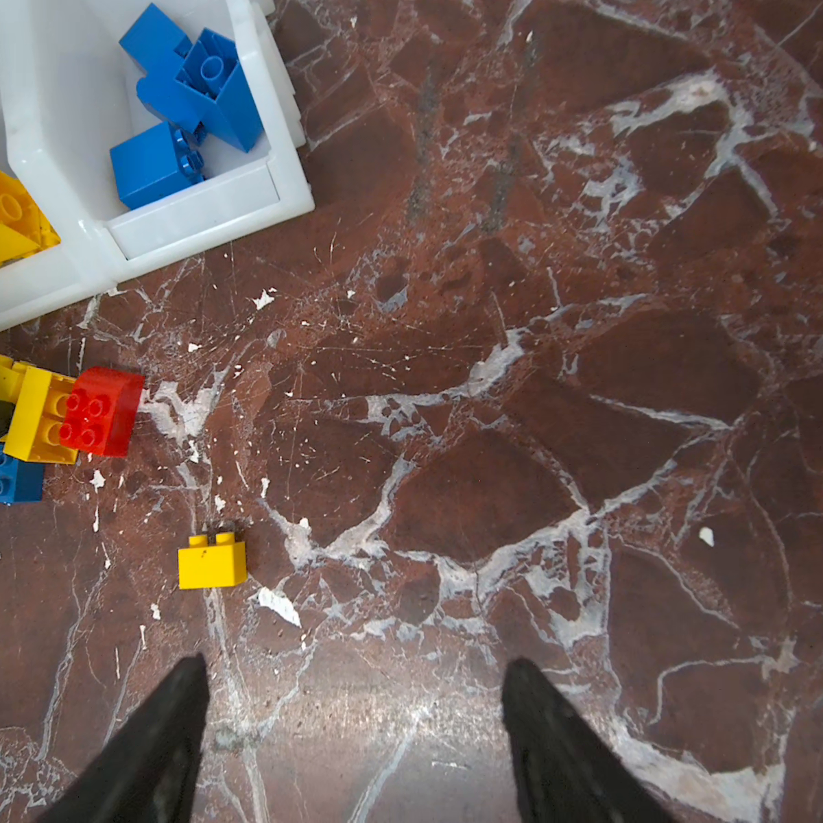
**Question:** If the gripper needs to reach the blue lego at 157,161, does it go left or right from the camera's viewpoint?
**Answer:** left

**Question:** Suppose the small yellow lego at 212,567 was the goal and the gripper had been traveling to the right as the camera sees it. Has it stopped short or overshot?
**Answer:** overshot

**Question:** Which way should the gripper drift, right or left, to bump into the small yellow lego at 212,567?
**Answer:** left

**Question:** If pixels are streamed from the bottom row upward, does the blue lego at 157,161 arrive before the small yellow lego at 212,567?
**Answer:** no

